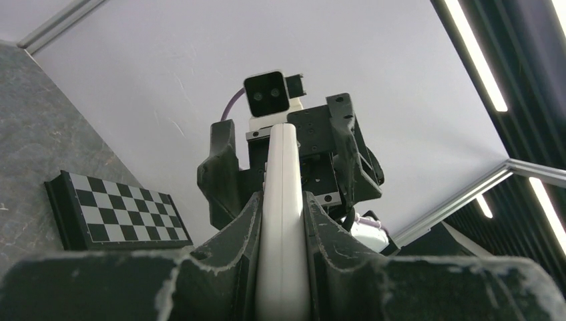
| viewer distance to point (202, 93) (inches) | 30.5 |
| range delta point (191, 106) minus point (320, 192) (inches) | 21.0 |
| camera-to-point (490, 47) distance (inches) | 80.9 |
| point (199, 145) to point (87, 187) depth separation (inches) | 10.6 |
| est. distance point (202, 93) to point (320, 192) (inches) | 24.6 |
| measured depth of point (544, 95) (inches) | 75.7 |
| range point (490, 47) to point (191, 106) (inches) | 88.5 |
